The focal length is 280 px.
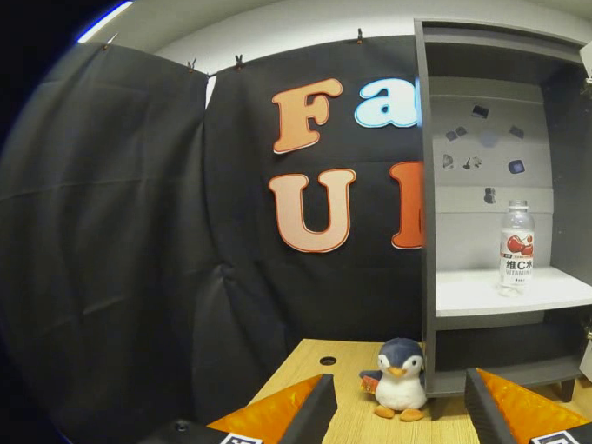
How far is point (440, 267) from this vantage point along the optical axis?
2.168 feet

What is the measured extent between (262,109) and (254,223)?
517 millimetres

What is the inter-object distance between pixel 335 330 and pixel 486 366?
0.632 m

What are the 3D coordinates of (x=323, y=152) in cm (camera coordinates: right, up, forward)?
(8.4, 27.7, 97.1)

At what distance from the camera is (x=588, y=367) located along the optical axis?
0.244 metres

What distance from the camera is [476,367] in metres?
0.439

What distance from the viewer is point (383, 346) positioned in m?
0.545

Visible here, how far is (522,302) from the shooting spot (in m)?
0.346

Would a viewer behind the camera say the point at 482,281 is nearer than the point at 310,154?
Yes

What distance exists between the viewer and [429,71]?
0.593 metres

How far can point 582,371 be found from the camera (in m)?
0.259

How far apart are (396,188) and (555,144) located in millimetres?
523

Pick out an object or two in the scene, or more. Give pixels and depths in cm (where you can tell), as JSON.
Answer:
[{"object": "white shelf", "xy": [477, 293], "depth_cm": 44.2}, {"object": "plush penguin", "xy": [399, 378], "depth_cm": 49.8}, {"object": "clear bottle", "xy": [515, 245]}, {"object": "grey cabinet", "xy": [433, 195], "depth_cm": 39.0}]

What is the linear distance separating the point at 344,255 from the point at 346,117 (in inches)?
21.79

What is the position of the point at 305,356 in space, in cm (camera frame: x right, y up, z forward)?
(-0.1, -52.0, 88.4)

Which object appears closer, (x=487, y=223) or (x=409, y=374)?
(x=409, y=374)

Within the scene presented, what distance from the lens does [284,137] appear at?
3.370 feet

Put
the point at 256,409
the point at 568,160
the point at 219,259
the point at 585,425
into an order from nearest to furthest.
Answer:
the point at 585,425 < the point at 256,409 < the point at 568,160 < the point at 219,259
